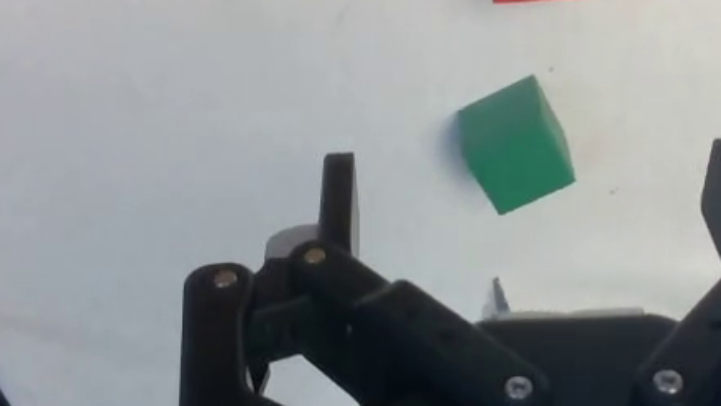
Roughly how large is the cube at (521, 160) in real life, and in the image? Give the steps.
Physical span ≈ 6.7 cm
Edge pixels: (490, 96), (539, 198)
Span in the image = √((539 − 490)² + (198 − 96)²) = 113 px
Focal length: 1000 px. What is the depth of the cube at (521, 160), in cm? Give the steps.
Depth = focal length × physical span / span in the image = 1000 × 6.7 / 113 = 59.3 cm
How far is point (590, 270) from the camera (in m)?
0.692
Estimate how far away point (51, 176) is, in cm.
62.4
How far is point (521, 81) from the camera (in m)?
0.587
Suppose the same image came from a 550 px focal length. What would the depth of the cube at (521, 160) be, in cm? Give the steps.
Depth = focal length × physical span / span in the image = 550 × 6.7 / 113 = 32.6 cm
